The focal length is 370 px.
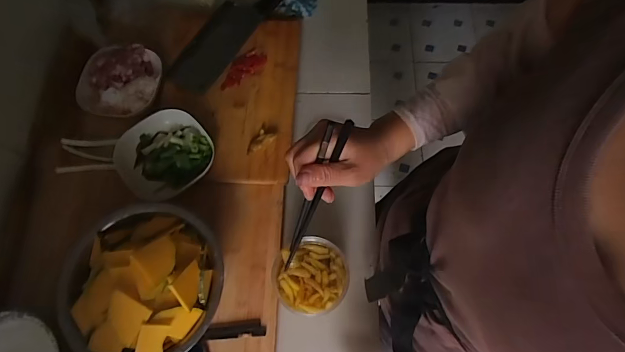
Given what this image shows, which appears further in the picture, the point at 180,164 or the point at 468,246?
the point at 180,164

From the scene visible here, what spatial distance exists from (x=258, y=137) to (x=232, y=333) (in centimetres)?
30.3

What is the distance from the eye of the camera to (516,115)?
256 millimetres

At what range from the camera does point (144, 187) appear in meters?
0.589

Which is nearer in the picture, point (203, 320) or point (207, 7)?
point (203, 320)

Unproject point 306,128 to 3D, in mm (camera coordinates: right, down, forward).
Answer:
(-11, -89, 697)

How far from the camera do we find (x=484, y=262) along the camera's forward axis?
270 mm

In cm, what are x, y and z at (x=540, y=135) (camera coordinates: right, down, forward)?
(14.5, -2.6, 23.6)

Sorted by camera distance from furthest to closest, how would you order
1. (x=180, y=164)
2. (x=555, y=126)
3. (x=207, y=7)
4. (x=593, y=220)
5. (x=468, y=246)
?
1. (x=207, y=7)
2. (x=180, y=164)
3. (x=468, y=246)
4. (x=555, y=126)
5. (x=593, y=220)

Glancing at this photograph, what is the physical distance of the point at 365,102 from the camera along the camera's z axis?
0.696 metres

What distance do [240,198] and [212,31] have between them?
1.037 ft

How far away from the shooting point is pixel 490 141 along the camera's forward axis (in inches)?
10.91

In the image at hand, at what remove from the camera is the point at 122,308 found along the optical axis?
1.427 feet

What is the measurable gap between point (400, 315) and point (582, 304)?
0.236 m

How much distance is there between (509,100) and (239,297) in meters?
0.441

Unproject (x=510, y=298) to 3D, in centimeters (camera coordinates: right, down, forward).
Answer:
(13.3, 8.2, 24.8)

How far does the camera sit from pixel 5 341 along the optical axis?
500mm

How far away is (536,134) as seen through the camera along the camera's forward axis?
239 millimetres

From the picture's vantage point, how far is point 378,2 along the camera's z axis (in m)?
1.763

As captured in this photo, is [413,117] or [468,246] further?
[413,117]

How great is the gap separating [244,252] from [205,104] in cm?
26.5

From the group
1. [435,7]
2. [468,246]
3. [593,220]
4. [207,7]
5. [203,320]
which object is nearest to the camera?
[593,220]

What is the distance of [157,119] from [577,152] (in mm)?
584
